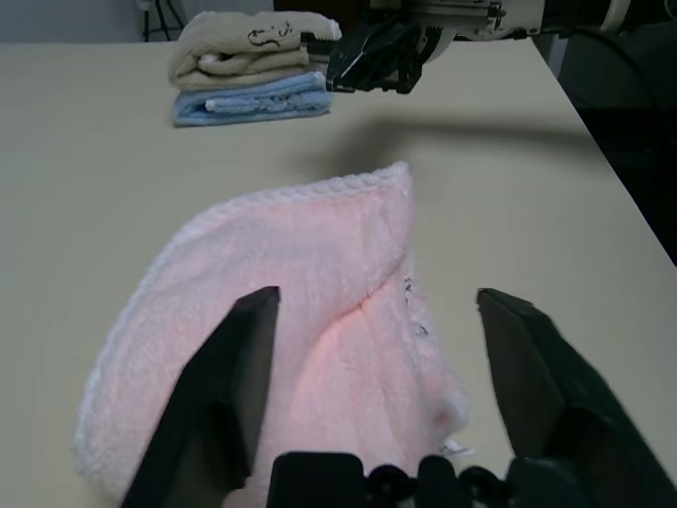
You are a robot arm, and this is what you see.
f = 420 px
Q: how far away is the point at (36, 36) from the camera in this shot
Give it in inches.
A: 59.4 inches
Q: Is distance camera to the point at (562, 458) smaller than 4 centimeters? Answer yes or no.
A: No
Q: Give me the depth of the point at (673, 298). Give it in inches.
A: 9.0 inches
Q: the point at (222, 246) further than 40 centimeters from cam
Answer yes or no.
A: No
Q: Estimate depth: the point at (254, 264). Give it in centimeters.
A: 18.8 centimeters
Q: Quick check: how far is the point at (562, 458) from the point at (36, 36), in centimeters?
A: 202.1 centimeters
